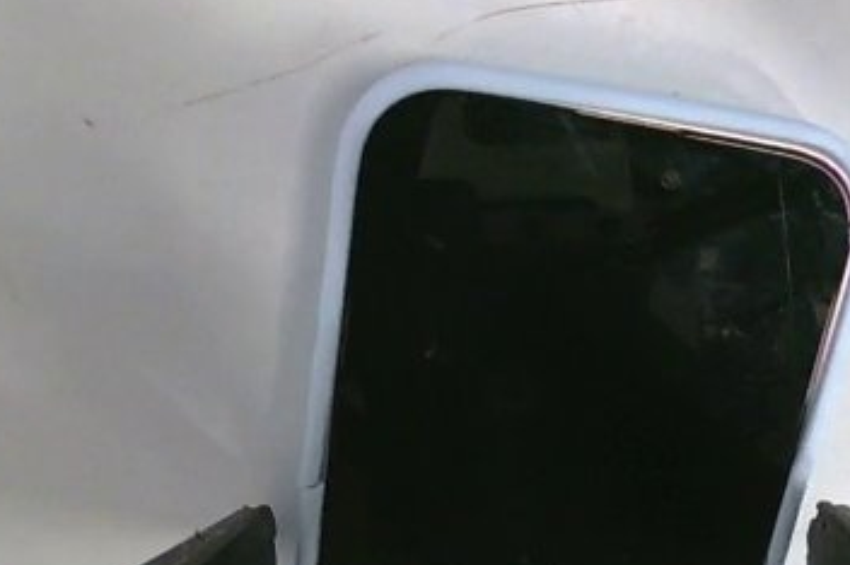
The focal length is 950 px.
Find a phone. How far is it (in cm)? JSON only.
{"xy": [585, 288], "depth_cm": 13.0}
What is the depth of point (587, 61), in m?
0.130
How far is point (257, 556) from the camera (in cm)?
13.7
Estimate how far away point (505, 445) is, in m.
0.137
